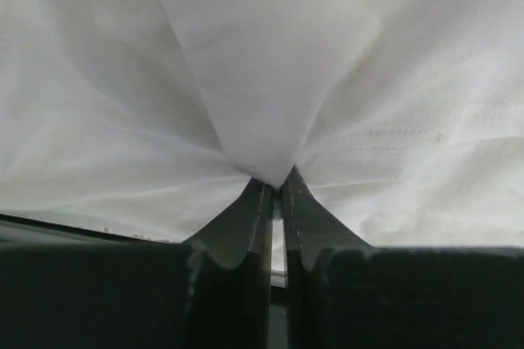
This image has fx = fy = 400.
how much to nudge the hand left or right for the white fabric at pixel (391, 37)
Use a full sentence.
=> The sideways correction needed to align the end effector with the white fabric at pixel (391, 37) is 3.4 cm to the right.
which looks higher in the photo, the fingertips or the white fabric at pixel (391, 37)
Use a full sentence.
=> The white fabric at pixel (391, 37) is higher in the photo.
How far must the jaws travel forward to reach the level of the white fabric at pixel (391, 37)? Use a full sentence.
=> The along-axis distance from the fingertips to the white fabric at pixel (391, 37) works out to 1.3 cm.
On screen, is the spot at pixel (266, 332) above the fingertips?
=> No.
